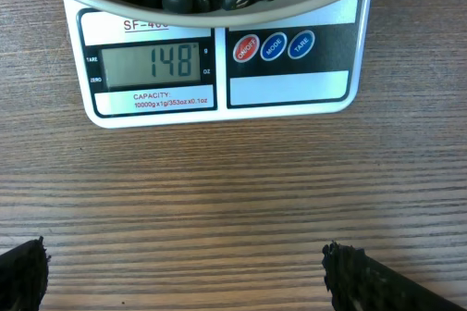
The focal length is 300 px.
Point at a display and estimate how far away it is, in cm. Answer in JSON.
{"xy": [153, 64], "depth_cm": 15.8}
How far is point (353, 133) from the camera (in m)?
0.190
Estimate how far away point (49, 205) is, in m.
0.199
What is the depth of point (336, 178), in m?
0.197
